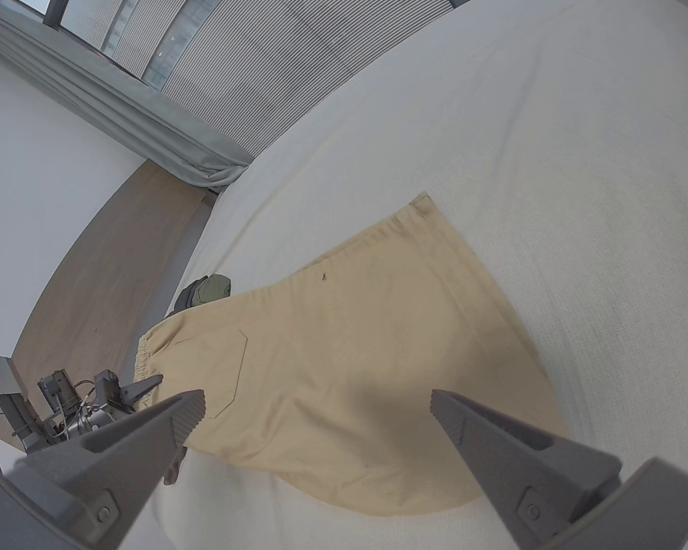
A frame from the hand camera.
Of the two, the point at (512,145) and the point at (445,63), the one nearest the camera is the point at (512,145).
In this image, the depth of the point at (370,358) is roughly 21.7 centimeters.
The depth of the point at (119,291) minus the depth of the point at (392,257) comes out to 46.6 centimeters.
The range from the camera to the point at (347,301) is 26.1 centimeters.
The distance separating the point at (161,201) and the point at (370,358) is roughly 128.9 centimeters.
The distance between the lens and the point at (161,201) is 99.2 centimeters.
The segment joining the point at (445,63) and the point at (119,291) has a length of 125.8 centimeters.
